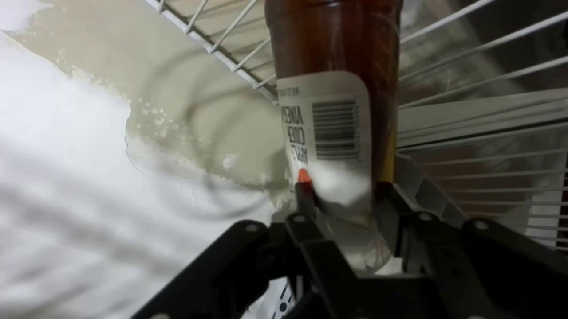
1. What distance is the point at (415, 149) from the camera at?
Around 29.1 centimeters
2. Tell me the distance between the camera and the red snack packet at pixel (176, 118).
Red snack packet not found
